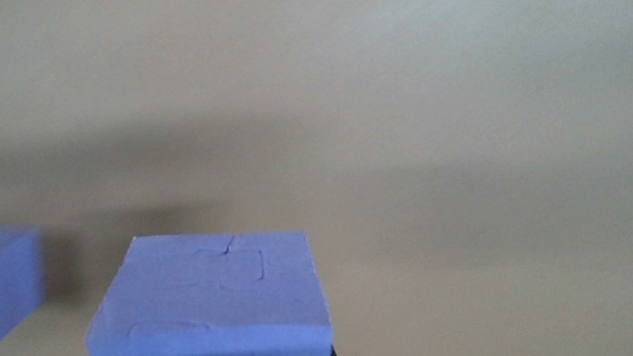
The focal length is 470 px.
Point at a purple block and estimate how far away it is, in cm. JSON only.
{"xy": [209, 338], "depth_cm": 11.7}
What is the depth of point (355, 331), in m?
0.330
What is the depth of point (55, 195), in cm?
32.6
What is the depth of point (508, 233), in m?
0.307
